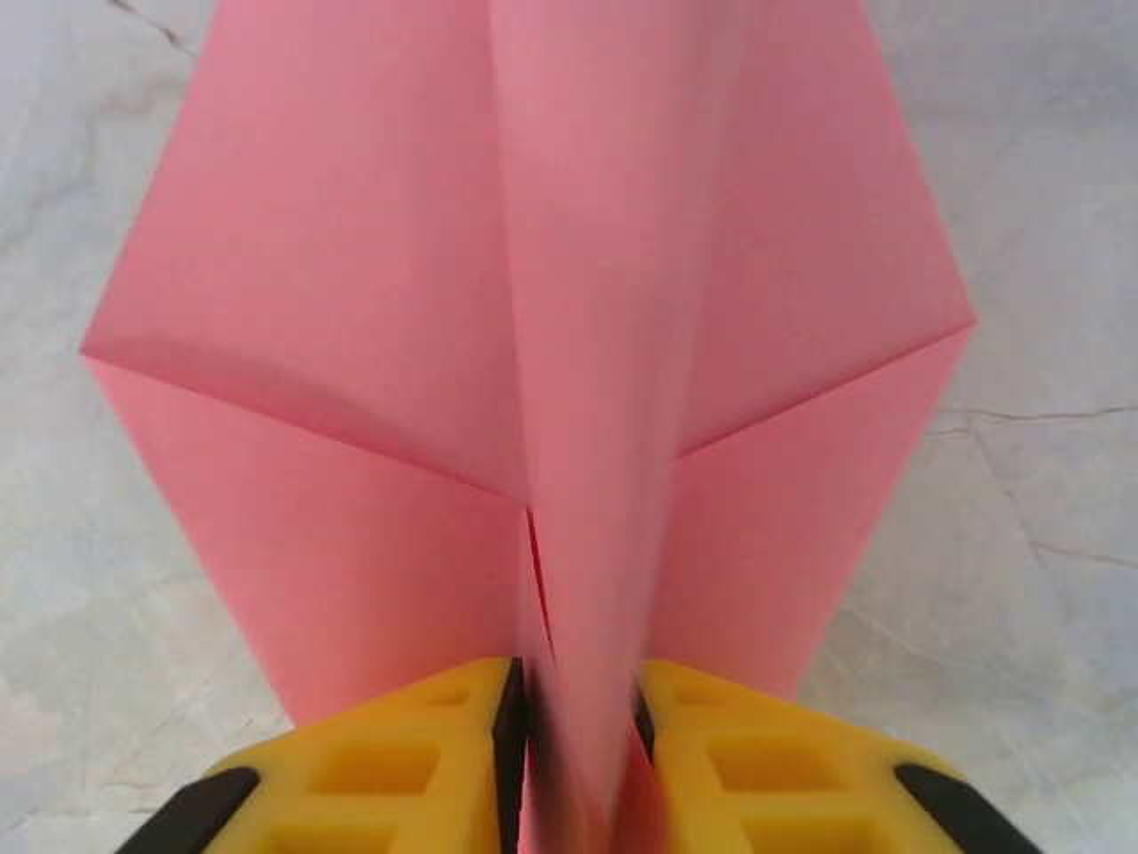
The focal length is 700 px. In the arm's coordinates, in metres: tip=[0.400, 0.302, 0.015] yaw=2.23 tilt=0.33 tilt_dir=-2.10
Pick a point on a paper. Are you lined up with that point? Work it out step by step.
Paper: at (530, 330)
Where the gripper would land: (571, 693)
Error right in the picture ≈ -0.004 m
Error up in the picture ≈ 0.049 m
Picture right, in the arm's axes = (cos(yaw), sin(yaw)) = (cos(2.23), sin(2.23)) = (-0.612, 0.790)
Picture up, in the arm's axes = (-sin(yaw), cos(yaw)) = (-0.790, -0.612)
Move = error right · picture right + error up · picture up = -0.004 · (-0.612, 0.790) + 0.049 · (-0.790, -0.612) = (-0.036, -0.033) m
Target = tip + move = (0.400, 0.302) + (-0.036, -0.033) = (0.364, 0.269) m
Length of the move = √((-0.036)² + (-0.033)²) = 0.049 m
Lined up (within 0.02 m)? 0.049 ≥ 0.02, so no
